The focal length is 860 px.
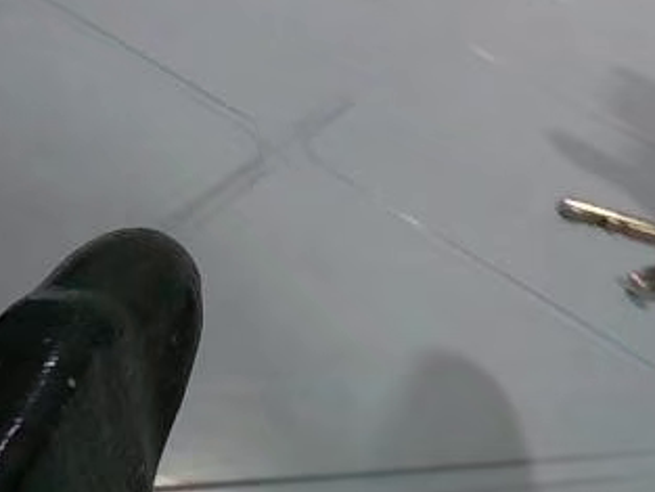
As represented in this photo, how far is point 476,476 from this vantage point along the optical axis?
0.14 meters

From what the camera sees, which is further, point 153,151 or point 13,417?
point 153,151

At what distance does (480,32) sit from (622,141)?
0.250 ft

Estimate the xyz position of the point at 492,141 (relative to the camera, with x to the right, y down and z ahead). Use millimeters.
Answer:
(47, -30, 238)

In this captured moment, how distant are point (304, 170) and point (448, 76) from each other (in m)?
0.09

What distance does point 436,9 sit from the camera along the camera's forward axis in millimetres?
320

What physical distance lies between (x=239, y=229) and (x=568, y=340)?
0.07 meters

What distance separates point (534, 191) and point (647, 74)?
13.7 centimetres

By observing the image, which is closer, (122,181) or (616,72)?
(122,181)

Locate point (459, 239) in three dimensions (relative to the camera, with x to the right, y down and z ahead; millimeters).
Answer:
(30, -1, 193)

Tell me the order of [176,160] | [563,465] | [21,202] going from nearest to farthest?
1. [563,465]
2. [21,202]
3. [176,160]

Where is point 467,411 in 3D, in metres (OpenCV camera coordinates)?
(0.025, 0.029, 0.149)

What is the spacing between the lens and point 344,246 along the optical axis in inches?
7.06

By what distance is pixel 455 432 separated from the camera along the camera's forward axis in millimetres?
144

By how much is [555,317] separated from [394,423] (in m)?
0.05

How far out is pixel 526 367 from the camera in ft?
0.53

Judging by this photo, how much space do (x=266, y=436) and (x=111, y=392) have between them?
0.200 ft

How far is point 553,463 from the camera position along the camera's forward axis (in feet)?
0.47

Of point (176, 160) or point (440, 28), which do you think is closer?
point (176, 160)

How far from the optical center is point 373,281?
0.17 meters

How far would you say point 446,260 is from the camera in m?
0.18

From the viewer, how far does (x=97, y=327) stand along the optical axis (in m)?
0.07

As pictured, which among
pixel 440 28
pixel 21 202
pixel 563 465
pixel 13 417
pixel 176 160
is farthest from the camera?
pixel 440 28
